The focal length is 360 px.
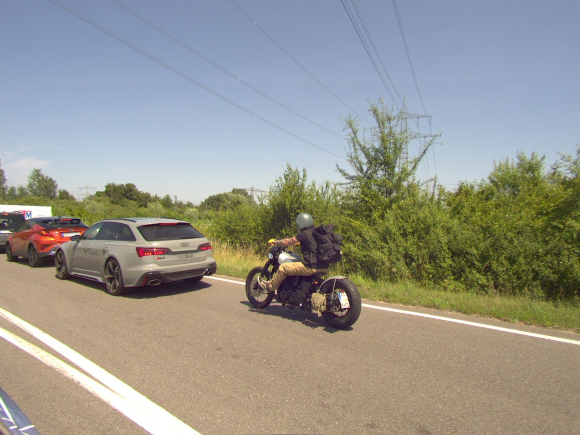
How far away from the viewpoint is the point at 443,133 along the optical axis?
8626 mm

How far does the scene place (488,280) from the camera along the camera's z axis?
726 centimetres

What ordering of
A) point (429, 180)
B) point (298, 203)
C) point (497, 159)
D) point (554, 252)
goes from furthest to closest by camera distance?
point (298, 203) → point (497, 159) → point (429, 180) → point (554, 252)

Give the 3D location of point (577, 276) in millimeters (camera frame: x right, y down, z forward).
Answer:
(4912, 976, 6259)

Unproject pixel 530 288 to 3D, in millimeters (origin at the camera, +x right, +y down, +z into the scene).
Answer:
(4398, 1260, 6688)

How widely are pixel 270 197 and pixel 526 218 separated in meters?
13.3

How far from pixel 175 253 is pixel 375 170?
18.7 ft

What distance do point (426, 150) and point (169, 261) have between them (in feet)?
21.3

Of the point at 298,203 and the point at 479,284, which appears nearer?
the point at 479,284

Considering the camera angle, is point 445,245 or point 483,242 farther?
point 445,245

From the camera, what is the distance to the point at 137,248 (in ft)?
21.6

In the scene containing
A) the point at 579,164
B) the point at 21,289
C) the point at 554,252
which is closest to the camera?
the point at 554,252

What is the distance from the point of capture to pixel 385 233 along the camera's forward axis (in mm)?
8956

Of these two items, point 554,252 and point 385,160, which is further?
point 385,160

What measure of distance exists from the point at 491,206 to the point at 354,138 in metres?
4.29

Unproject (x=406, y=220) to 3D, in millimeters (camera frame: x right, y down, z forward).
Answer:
(2808, 77, 8792)

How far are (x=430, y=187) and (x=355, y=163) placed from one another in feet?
8.19

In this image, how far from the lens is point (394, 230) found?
28.5 ft

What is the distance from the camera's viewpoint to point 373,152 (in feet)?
33.5

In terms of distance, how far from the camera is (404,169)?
9.11 meters

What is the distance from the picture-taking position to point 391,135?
9.67m

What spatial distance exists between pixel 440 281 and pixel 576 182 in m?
3.39

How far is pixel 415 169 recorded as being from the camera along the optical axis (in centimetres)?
997
